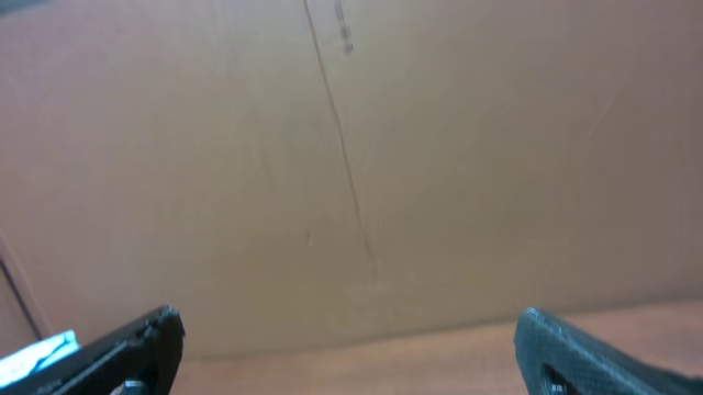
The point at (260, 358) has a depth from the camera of 70.9 cm.
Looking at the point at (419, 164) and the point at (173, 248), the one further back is the point at (173, 248).
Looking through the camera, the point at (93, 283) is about 77.5 cm away.
